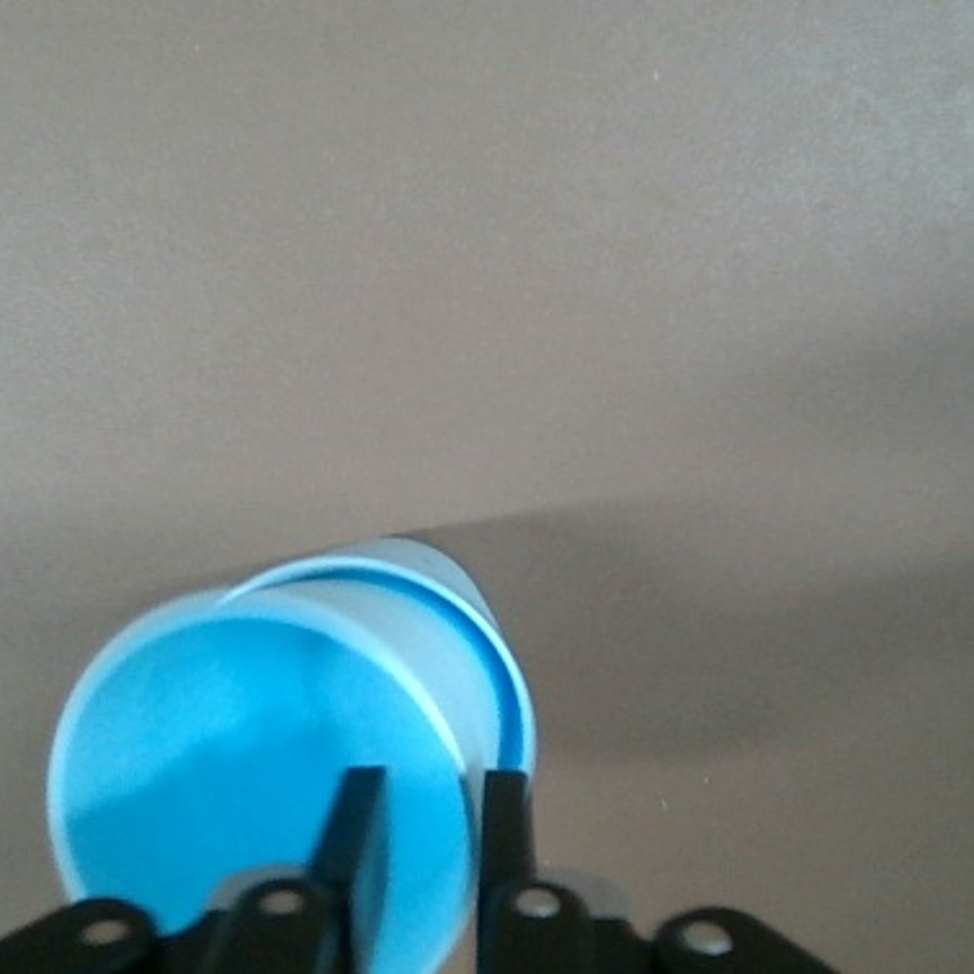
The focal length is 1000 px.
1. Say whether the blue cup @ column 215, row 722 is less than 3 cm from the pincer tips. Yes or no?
No
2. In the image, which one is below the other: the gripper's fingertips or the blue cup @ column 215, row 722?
The gripper's fingertips
